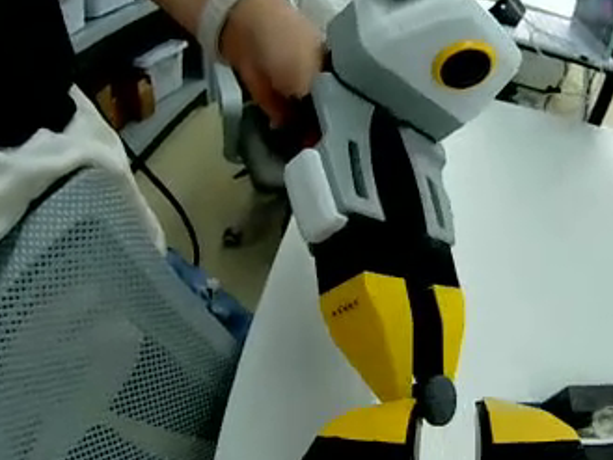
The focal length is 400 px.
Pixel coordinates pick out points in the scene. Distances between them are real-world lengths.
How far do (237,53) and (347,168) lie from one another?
0.127 m

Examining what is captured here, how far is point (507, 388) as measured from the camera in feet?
0.779

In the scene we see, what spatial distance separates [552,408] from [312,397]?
158 millimetres

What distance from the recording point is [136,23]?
1619 mm

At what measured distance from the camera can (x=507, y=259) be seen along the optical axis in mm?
325

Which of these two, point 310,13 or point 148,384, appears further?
point 310,13

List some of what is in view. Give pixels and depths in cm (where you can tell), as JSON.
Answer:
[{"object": "held stopper", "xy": [435, 397], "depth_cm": 12.1}, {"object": "mesh chair", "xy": [30, 375]}]

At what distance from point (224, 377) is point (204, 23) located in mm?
240

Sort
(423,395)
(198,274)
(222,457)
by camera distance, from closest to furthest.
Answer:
1. (423,395)
2. (222,457)
3. (198,274)

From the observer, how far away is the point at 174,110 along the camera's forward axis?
68.70 inches

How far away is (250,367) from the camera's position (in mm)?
265

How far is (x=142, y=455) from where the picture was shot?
8.25 inches

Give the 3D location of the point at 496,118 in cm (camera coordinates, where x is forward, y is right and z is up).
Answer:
(52.3, 27.7, 17.0)

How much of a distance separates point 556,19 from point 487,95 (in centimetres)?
83.1

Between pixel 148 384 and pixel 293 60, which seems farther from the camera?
pixel 148 384

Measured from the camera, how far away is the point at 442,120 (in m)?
0.173

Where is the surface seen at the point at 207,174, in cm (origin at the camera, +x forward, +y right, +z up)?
(162.8, -42.7, 22.4)

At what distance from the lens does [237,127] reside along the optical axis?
0.964 m
